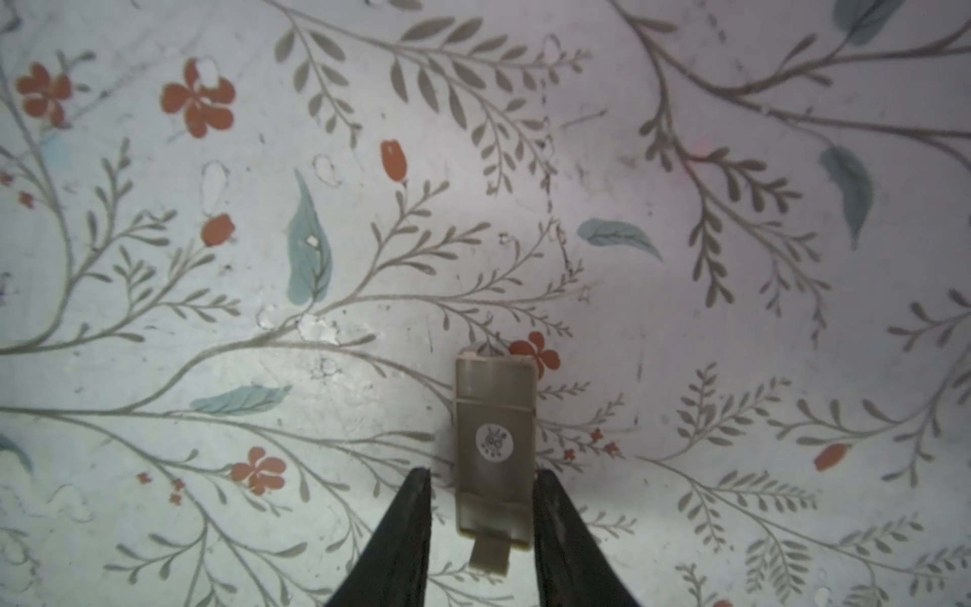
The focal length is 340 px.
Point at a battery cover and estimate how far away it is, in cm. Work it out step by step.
Pixel: (493, 441)
Edge pixels: (493, 571), (496, 356)
Span in pixels = sqrt((496 - 493)**2 + (571 - 356)**2) = 215 px
Real span ~ 5.7 cm
Distance = focal length * real span / span in pixels = 340 * 5.7 / 215 = 9.0 cm
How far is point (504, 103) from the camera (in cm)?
8.6
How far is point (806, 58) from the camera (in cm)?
8.6
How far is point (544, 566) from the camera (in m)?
0.081
